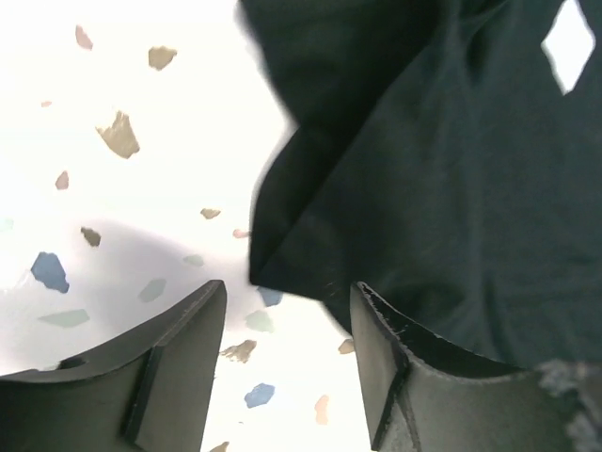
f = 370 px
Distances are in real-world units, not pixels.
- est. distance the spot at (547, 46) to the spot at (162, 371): 31.2 centimetres
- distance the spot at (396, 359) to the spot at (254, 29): 14.2 centimetres
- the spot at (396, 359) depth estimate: 7.9 centimetres
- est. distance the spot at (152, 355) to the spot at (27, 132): 9.5 centimetres
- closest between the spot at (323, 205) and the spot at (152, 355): the spot at (152, 355)
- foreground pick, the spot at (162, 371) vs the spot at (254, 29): the spot at (162, 371)
